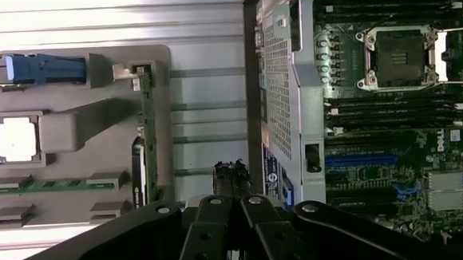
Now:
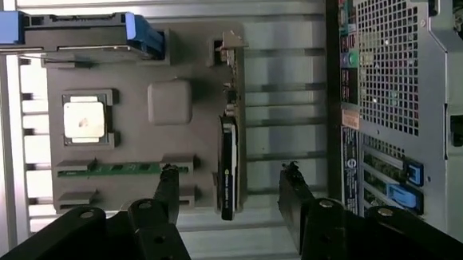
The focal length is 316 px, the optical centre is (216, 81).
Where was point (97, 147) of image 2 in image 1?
[30, 165]
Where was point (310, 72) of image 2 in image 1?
[233, 91]
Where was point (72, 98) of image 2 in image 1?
[5, 119]
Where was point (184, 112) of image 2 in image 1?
[71, 141]
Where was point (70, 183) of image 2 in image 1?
[8, 199]
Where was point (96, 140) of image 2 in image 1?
[29, 159]
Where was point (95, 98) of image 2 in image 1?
[27, 119]
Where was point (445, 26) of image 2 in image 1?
[307, 60]
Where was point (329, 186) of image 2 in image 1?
hidden
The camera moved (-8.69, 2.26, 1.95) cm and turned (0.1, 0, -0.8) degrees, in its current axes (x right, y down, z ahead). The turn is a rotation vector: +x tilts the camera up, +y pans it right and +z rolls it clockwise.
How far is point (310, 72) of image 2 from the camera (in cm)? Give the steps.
In image 1: (233, 91)
Lens distortion: small
Corrected for the turn = (233, 91) rotated by (-0.1, 0, 0.8) degrees = (233, 92)
Parallax in x = 233 - 310 = -77 px
Pixels from centre = 233 - 216 = 17 px
Depth = (focal length * move right - pixels from centre * move ahead) / parallax = (316 * (-8.69) - 17 * 1.95) / (-77) = (-2746.04 - 33.15) / (-77) = -2779.19 / (-77) = 36.1 cm
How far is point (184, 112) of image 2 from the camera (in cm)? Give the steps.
In image 1: (71, 141)
Lens distortion: small
Corrected for the turn = (71, 141) rotated by (-0.1, 0, 0.8) degrees = (70, 140)
Parallax in x = 70 - 184 = -114 px
Pixels from centre = 70 - 216 = -146 px
Depth = (focal length * move right - pixels from centre * move ahead) / parallax = (316 * (-8.69) - (-146) * 1.95) / (-114) = (-2746.04 - (-284.7)) / (-114) = -2461.34 / (-114) = 21.6 cm
